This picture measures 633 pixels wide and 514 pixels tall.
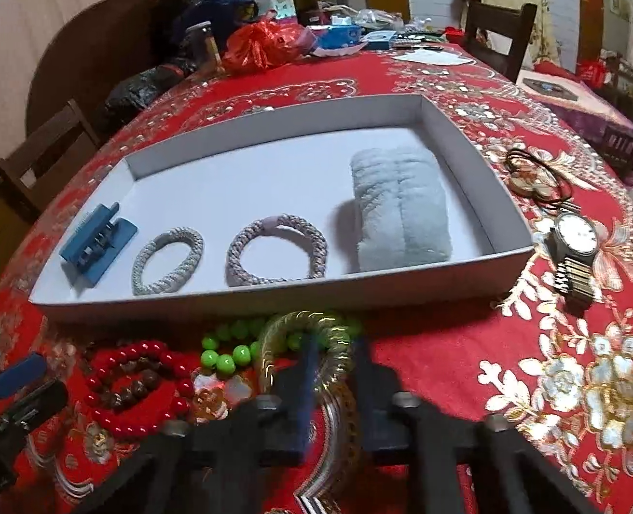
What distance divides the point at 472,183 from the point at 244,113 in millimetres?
332

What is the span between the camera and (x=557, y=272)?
0.132 meters

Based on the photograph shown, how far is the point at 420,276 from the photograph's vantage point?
0.117 m

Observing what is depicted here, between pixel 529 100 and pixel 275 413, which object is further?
pixel 529 100

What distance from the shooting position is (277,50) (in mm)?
576

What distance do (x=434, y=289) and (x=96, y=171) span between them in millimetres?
556

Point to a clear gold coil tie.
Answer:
(305, 351)

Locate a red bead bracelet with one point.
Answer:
(131, 389)

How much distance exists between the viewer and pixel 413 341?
0.420ft

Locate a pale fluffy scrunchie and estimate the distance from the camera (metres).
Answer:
(400, 211), 0.134 metres

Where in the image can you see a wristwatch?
(574, 245)

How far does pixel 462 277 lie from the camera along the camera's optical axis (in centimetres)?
11.9

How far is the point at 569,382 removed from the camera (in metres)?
0.093

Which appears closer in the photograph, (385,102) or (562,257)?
(562,257)

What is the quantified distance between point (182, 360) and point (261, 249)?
3.20 inches

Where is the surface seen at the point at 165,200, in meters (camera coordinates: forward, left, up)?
(0.254, 0.143, 0.054)

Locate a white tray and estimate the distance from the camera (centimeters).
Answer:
[454, 145], 19.5 centimeters

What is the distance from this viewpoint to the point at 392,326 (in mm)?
135

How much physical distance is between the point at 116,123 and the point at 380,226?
1009mm

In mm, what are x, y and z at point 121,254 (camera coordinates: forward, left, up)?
(213, 165, 4)

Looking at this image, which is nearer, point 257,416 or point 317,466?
point 257,416

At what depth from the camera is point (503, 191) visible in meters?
0.135
